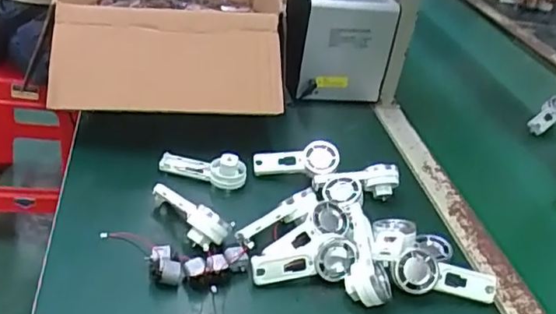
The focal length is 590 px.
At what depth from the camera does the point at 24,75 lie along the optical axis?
128.9 cm

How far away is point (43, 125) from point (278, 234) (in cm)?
127.7

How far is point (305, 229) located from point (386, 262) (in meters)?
0.082

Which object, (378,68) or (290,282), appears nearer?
(290,282)

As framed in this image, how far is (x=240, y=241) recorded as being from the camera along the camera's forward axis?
55.4 centimetres

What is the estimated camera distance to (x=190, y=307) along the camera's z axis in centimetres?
49.5

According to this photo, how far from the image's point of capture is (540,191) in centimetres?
74.8

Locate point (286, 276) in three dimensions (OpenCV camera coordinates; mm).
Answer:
(7, 105, 522)

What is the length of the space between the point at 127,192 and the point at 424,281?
31.7cm

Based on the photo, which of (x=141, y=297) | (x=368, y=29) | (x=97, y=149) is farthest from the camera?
(x=368, y=29)

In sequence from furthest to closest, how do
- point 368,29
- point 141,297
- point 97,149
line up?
point 368,29
point 97,149
point 141,297

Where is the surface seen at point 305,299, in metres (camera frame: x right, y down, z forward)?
(0.023, 0.124, 0.516)

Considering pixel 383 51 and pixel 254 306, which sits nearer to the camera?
pixel 254 306

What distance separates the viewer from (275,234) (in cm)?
55.8

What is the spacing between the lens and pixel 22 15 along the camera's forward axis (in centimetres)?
121.2

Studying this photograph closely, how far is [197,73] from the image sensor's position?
77.4cm

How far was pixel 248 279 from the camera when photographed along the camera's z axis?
20.44 inches

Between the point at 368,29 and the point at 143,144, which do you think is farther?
the point at 368,29

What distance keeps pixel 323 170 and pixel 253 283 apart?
0.187 metres

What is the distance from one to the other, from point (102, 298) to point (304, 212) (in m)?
0.205

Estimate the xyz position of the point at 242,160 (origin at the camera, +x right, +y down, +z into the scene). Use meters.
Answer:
(-0.039, 0.003, 0.640)

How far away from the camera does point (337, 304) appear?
20.36 inches

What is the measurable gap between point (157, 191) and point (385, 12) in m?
0.410
